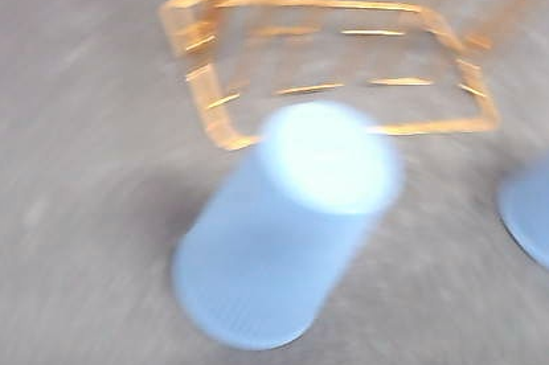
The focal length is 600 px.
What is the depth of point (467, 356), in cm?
35.0
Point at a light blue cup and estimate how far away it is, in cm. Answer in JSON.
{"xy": [274, 238], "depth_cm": 25.1}
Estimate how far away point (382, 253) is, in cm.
36.9
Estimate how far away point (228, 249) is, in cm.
27.3
